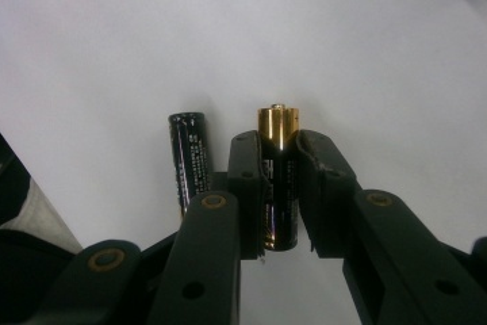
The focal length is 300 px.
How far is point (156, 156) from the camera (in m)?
0.127
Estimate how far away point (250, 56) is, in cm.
11.5
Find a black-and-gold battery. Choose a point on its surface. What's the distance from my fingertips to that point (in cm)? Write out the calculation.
Where the fingertips would meet: pixel (279, 179), depth ≈ 11.2 cm
Black-and-gold battery: pixel (277, 118), depth ≈ 9.5 cm
Ahead = object depth - fingertip depth = 9.5 - 11.2 = -1.7 cm
Right of the fingertips ≈ -0.2 cm
Down from the fingertips ≈ -2.1 cm
Total distance = √(ahead² + right² + down²) = √((-1.7)² + (-0.2)² + (-2.1)²) = 2.7 cm
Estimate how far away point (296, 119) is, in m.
0.104
